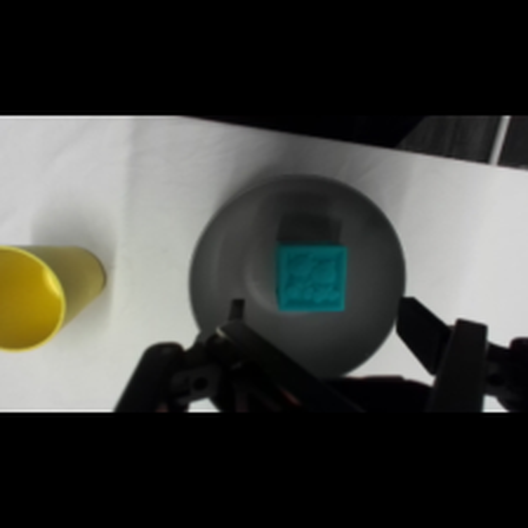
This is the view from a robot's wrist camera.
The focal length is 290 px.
**If a detector's box slid from the yellow cup onto the blue cube near (312, 279) by mistake, did it slide left or right?**
right

**To look directly at the yellow cup, should a person facing the camera head-on turn left or right?**
right

